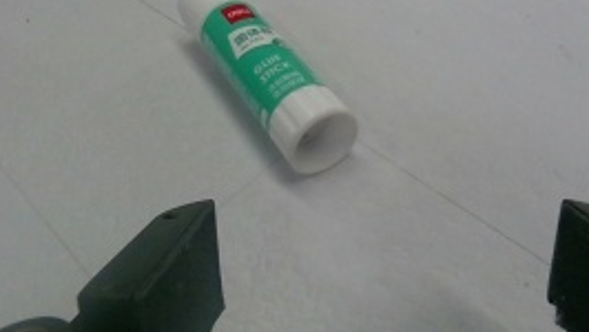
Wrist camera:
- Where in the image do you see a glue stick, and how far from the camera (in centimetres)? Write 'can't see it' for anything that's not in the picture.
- 269,71, 16.0 centimetres
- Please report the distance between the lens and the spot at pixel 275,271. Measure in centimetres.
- ~14.4 centimetres
